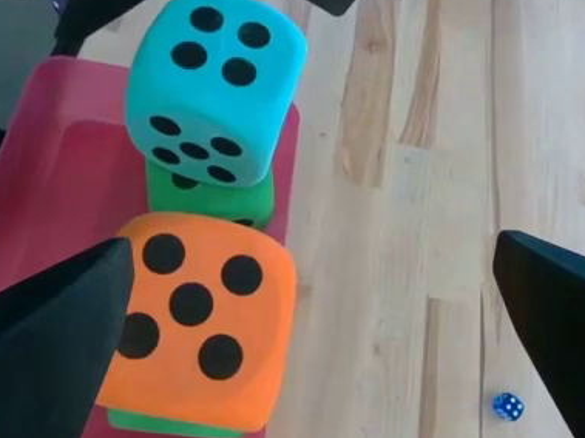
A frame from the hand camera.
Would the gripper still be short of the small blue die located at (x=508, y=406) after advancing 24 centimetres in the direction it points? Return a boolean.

false

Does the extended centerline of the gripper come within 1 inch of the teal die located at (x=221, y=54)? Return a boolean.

false

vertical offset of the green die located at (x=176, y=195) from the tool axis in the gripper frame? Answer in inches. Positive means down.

2.3

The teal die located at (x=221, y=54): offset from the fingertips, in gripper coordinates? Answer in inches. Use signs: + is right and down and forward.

[-1.5, -1.0, 6.2]

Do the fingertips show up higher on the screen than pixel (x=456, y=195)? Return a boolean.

false

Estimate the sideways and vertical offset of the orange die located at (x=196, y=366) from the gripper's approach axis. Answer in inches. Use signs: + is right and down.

[-1.6, 3.0]

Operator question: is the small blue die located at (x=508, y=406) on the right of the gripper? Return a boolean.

true

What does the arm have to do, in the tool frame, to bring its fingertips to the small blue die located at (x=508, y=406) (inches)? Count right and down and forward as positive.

[5.9, 8.5, 6.9]

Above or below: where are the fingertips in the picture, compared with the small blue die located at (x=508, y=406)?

above

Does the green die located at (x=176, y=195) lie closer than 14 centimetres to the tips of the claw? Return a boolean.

false

